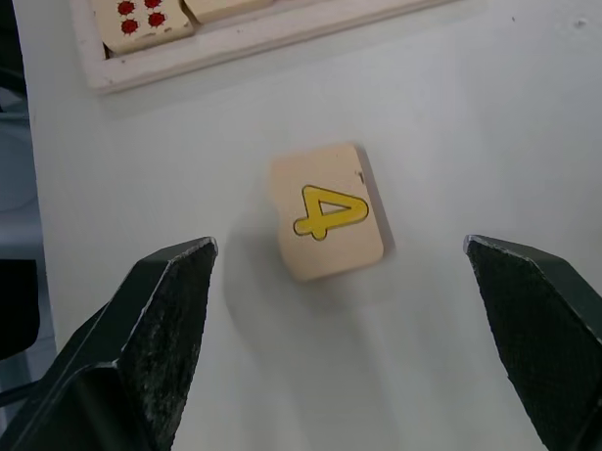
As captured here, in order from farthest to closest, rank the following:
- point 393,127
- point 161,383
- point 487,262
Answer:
1. point 393,127
2. point 487,262
3. point 161,383

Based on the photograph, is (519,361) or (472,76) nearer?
(519,361)

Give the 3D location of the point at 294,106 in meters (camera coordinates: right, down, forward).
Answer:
(-0.002, -0.036, 0.117)

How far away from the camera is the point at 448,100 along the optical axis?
11.5 cm

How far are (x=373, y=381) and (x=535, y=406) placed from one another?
0.129 feet

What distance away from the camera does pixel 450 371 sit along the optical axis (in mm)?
100

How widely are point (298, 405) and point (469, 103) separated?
0.328 ft

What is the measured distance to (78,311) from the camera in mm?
107

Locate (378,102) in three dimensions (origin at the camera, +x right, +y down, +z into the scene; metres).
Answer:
(0.023, -0.037, 0.116)

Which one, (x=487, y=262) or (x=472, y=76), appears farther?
(x=472, y=76)

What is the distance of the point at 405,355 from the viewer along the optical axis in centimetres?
10.2

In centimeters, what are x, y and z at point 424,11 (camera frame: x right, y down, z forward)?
(3.9, -6.8, 12.0)

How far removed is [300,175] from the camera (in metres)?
0.111

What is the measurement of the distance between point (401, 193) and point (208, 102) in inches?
2.55

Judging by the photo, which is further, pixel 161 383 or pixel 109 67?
pixel 109 67

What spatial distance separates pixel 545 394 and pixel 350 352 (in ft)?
0.152

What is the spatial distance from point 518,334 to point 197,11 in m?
0.124

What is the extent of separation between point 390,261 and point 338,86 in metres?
0.055

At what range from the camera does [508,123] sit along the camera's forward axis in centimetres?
11.3

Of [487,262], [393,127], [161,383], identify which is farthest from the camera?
[393,127]

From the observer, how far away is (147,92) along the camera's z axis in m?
0.119

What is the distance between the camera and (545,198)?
108mm

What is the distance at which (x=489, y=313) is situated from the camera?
9.1 cm
